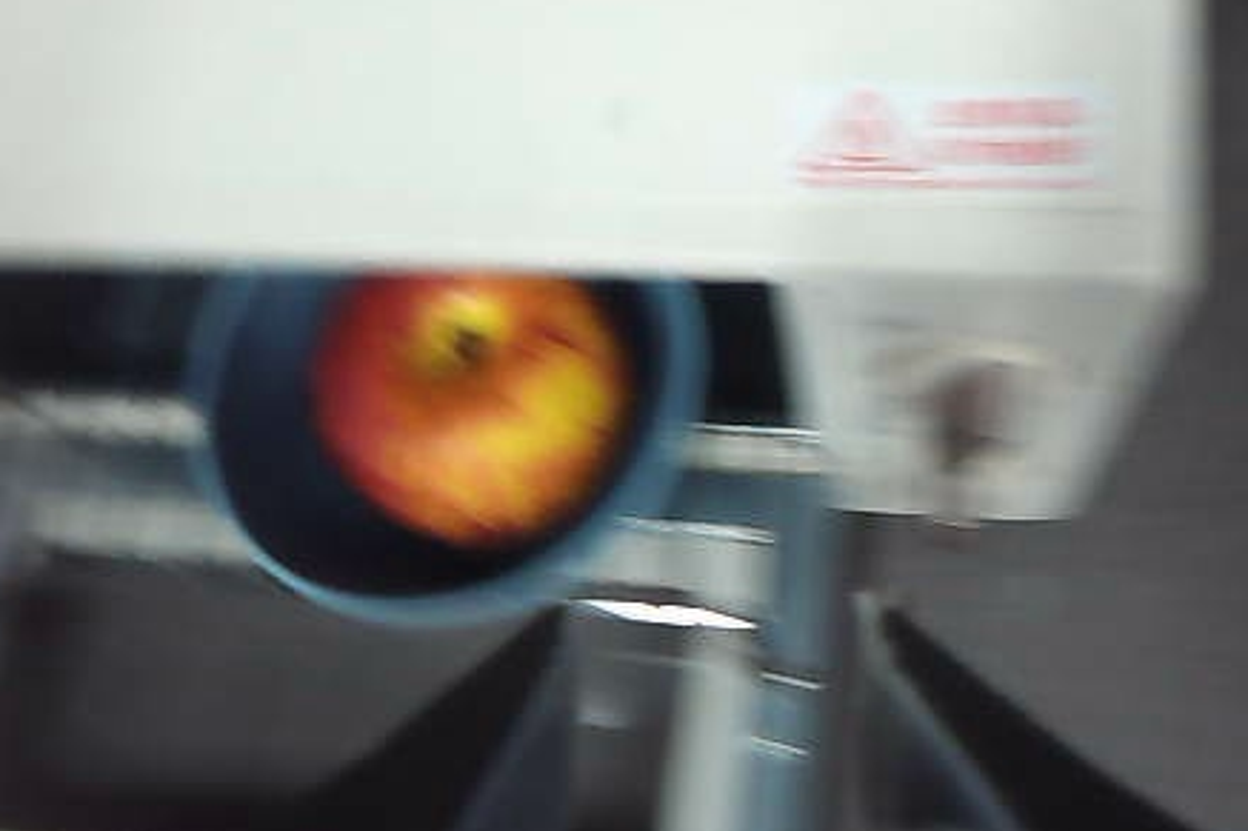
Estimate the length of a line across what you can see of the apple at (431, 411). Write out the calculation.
Physical size ≈ 7.2 cm
Endpoints: (315, 411), (626, 411)
Apparent size = 626 - 315 = 311 px
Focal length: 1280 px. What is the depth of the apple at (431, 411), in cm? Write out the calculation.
Distance from the camera = focal length * physical size / apparent size = 1280 * 7.2 / 311 = 29.6 cm
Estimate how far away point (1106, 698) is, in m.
0.390
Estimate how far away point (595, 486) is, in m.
0.300
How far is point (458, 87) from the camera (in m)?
0.241
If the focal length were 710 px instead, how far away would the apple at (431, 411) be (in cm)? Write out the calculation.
Distance from the camera = focal length * physical size / apparent size = 710 * 7.2 / 311 = 16.4 cm
